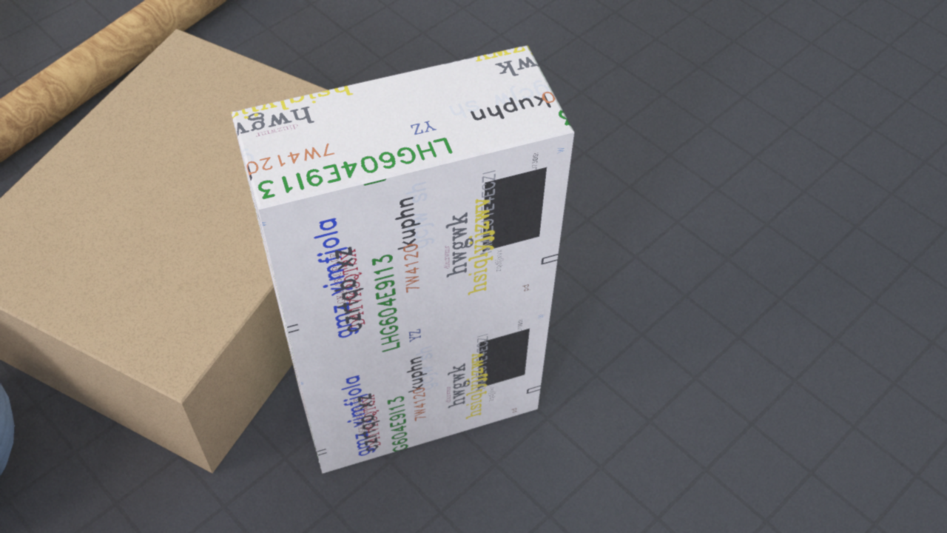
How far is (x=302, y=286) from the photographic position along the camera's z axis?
1.086 feet

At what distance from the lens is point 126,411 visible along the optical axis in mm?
430

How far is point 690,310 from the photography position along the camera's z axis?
19.23 inches

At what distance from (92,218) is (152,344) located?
7.1 cm

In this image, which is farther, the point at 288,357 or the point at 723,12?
the point at 723,12

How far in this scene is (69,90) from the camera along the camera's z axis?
540 mm

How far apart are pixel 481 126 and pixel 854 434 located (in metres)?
0.241

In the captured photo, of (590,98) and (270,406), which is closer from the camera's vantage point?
(270,406)

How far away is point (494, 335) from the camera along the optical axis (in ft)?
1.294

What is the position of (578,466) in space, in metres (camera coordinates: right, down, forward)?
(0.044, 0.084, 0.441)

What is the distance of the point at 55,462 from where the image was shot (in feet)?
1.441

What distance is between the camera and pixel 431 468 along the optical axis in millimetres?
440

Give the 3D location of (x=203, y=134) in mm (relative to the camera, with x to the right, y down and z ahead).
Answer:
(-120, -59, 466)

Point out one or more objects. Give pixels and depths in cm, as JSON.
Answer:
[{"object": "box", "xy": [413, 246], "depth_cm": 33.4}]

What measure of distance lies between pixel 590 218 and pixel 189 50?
21.0 cm

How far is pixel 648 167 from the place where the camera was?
54.0 cm

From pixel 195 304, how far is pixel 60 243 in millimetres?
67
